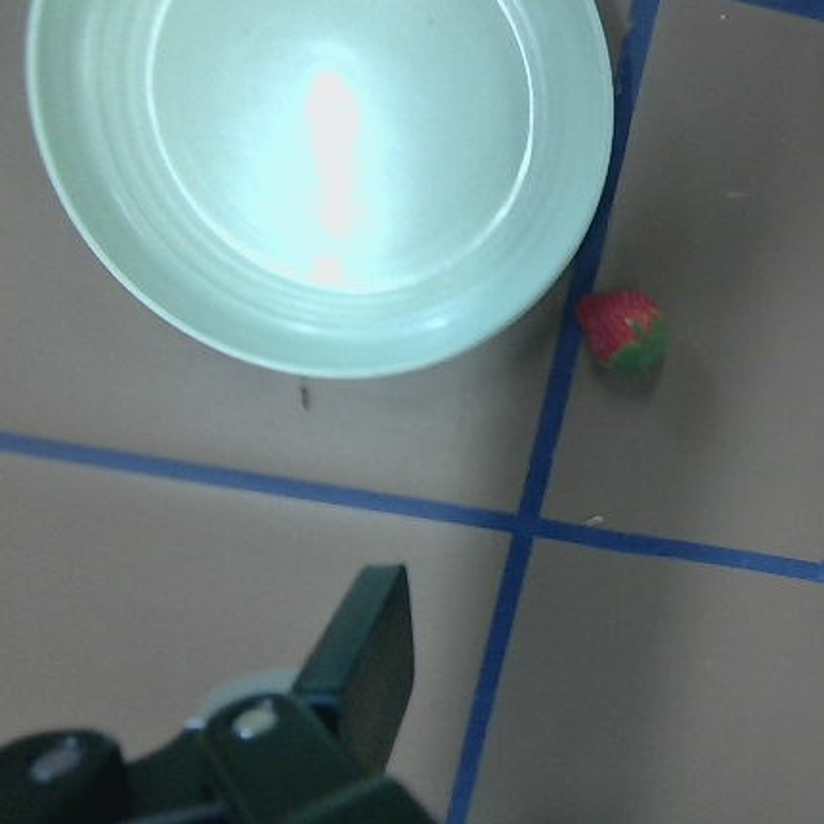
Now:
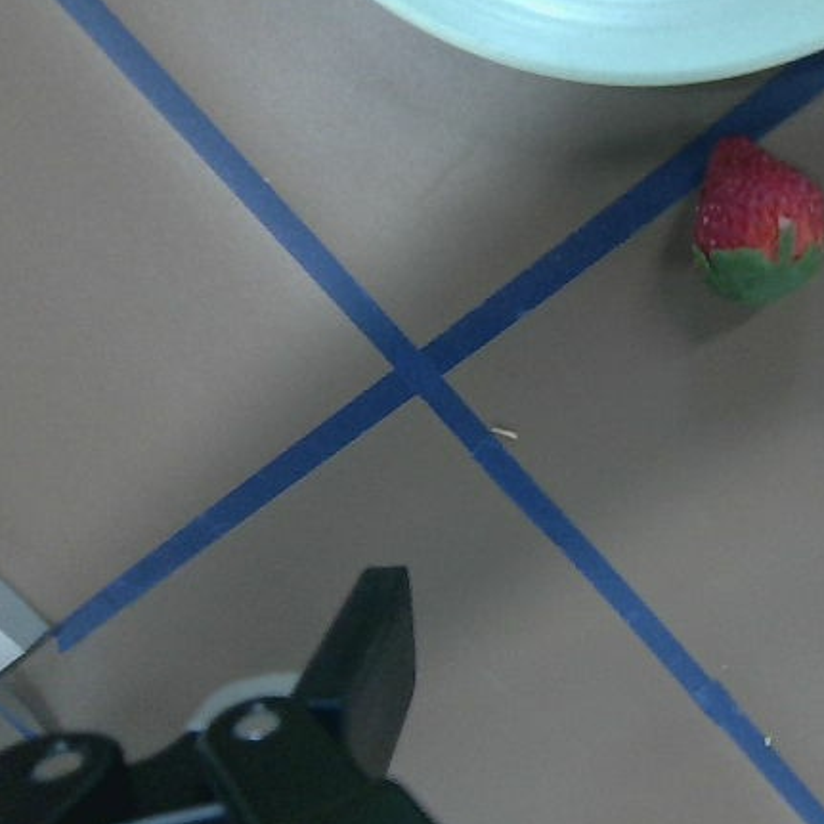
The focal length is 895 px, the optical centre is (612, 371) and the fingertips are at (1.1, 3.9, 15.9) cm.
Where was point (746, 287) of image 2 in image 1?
[637, 361]
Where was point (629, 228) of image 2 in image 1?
[568, 375]
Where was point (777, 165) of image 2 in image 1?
[606, 296]
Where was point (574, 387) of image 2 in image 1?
[608, 469]
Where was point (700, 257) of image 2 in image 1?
[607, 364]
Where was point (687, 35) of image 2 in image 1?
[519, 277]
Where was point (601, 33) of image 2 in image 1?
[483, 308]
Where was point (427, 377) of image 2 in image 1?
[532, 524]
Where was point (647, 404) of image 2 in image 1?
[651, 447]
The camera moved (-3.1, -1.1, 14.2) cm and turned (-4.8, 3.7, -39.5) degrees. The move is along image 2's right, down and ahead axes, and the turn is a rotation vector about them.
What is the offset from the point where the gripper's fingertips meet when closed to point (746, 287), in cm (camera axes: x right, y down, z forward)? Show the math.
Match in image 1: (637, 361)
Lens distortion: small
With the camera's turn undone = (637, 361) rotated by (4.8, -3.7, 39.5) degrees = (609, 291)
Parallax in x = 609 − 746 = -137 px
Pixels from centre = 609 − 612 = -3 px
Depth = (focal length × move right − pixels from centre × move ahead) / parallax = (895 × (-3.1) − (-3) × 14.2) / (-137) = (-2774.5 − (-42.6)) / (-137) = -2731.9 / (-137) = 19.9 cm
Right of the camera = (x − centre x) × depth / focal length = (746 − 612) × 19.9 / 895 = 3.0 cm
Down from the camera = (y − centre y) × depth / focal length = (287 − 371) × 19.9 / 895 = -1.9 cm
Offset = (right, down, depth) − fingertips = (3.0, -1.9, 19.9) − (1.1, 3.9, 15.9) = (1.9, -5.8, 4.0) cm
If I closed now, would that point be between the fingertips? no
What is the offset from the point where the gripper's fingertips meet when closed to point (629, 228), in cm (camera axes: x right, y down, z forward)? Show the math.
Match in image 1: (568, 375)
Lens distortion: small
With the camera's turn undone = (568, 375) rotated by (4.8, -3.7, 39.5) degrees = (547, 257)
Parallax in x = 547 − 629 = -82 px
Pixels from centre = 547 − 612 = -65 px
Depth = (focal length × move right − pixels from centre × move ahead) / parallax = (895 × (-3.1) − (-65) × 14.2) / (-82) = (-2774.5 − (-923)) / (-82) = -1851.5 / (-82) = 22.6 cm
Right of the camera = (x − centre x) × depth / focal length = (629 − 612) × 22.6 / 895 = 0.4 cm
Down from the camera = (y − centre y) × depth / focal length = (228 − 371) × 22.6 / 895 = -3.6 cm
Offset = (right, down, depth) − fingertips = (0.4, -3.6, 22.6) − (1.1, 3.9, 15.9) = (-0.7, -7.5, 6.7) cm
If I closed now, would that point be between the fingertips? no
